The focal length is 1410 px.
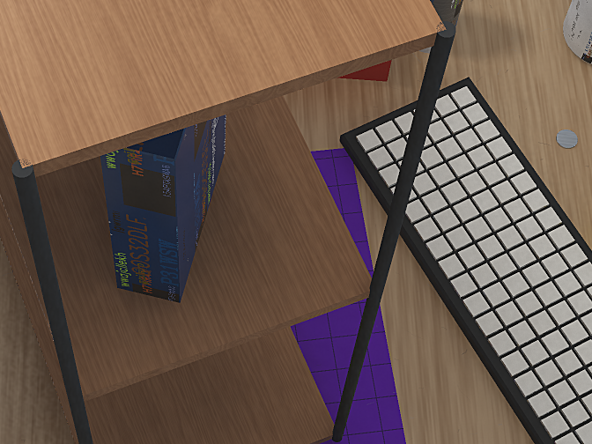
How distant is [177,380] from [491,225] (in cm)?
29.0

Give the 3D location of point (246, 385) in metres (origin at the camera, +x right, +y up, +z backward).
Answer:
(-0.039, -0.127, -1.097)

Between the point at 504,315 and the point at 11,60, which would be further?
the point at 504,315

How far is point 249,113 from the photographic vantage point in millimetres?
896

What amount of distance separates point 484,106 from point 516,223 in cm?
11.5

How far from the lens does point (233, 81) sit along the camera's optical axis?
0.588m

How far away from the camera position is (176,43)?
59.5cm

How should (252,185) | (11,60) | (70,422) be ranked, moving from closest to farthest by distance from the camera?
(11,60) < (252,185) < (70,422)

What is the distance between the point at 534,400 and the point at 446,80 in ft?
1.010

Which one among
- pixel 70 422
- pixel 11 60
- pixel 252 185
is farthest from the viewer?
pixel 70 422

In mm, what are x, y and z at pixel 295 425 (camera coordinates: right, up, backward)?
(0, -156, -1085)

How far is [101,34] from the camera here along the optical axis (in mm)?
595

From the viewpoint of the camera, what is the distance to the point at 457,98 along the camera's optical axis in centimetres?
122.2

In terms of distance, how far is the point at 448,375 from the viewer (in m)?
1.122

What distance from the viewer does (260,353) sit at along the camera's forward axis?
111.0 centimetres

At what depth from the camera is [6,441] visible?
107.5 centimetres

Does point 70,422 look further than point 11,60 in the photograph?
Yes

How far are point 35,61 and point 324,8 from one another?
0.411 feet

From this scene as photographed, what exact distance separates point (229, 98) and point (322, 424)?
0.546 meters

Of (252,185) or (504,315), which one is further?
(504,315)

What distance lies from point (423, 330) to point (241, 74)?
58.3 cm

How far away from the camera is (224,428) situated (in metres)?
1.080

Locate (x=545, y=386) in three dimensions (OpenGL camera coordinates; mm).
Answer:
(195, -129, -1107)
